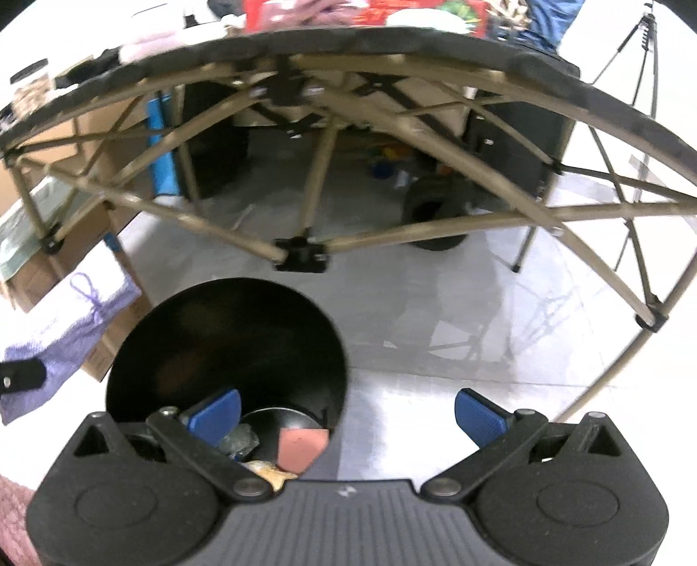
**Question:** Give me the depth of the point at column 115, row 440. I need it in m. Answer in JSON.
**Answer:** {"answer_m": 0.061}

**Question:** Which is nearer to us in this shot, the point at column 577, row 328 or the point at column 519, row 385? Answer in JSON.
**Answer:** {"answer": "point at column 519, row 385"}

**Question:** Judging from the image, how far is the point at column 577, row 328 from the point at column 412, row 75? I need it in m. Answer in JSON.
**Answer:** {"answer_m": 0.715}

**Question:** Tell me the distance from the camera to the point at column 302, row 187. I need it in m. Answer in JSON.
**Answer:** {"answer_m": 1.003}

